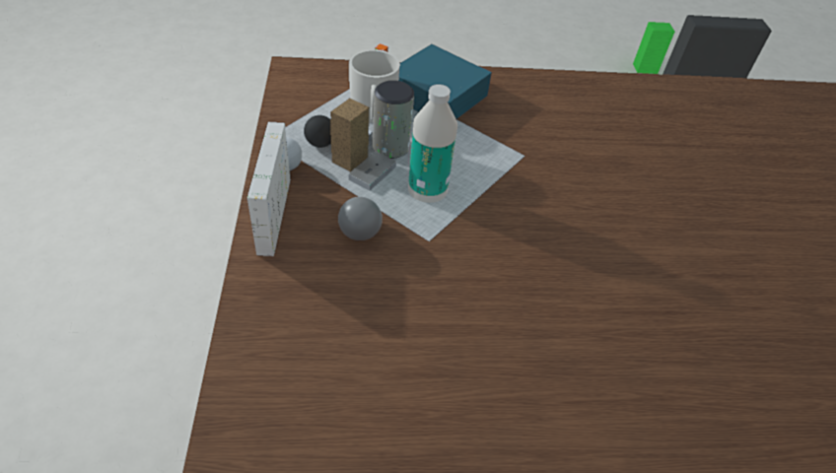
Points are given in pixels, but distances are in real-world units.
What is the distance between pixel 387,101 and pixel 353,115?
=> 6cm
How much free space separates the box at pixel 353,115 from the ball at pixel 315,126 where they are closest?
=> 2cm
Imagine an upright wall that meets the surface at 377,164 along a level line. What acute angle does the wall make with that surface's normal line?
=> 1 deg
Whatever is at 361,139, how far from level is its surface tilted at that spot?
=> 90 deg
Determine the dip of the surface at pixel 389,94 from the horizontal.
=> 1 deg
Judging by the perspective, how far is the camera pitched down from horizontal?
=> 47 deg
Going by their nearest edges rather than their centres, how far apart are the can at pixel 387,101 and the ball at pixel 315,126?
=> 6cm
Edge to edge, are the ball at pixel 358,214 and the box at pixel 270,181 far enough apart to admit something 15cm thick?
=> Nope
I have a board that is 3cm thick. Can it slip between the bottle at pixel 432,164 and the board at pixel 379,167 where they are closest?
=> Yep
